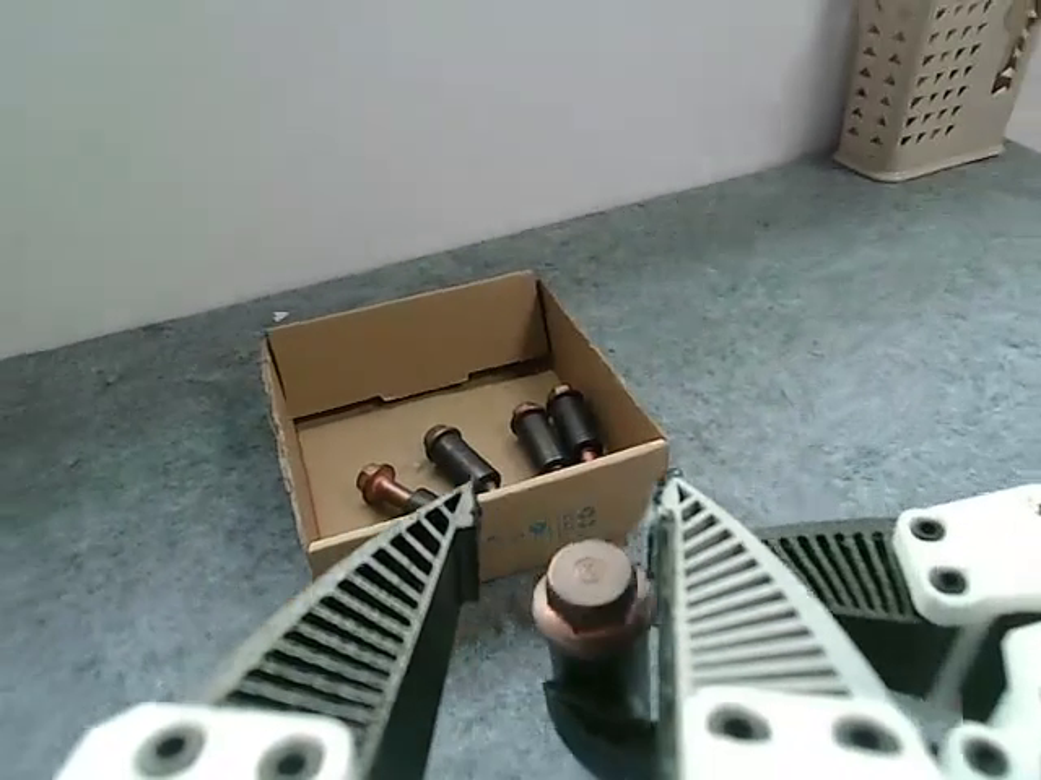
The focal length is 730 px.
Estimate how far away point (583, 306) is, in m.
0.483
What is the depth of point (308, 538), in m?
0.282
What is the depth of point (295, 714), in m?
0.081
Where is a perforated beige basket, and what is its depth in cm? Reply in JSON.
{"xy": [936, 83], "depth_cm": 58.9}
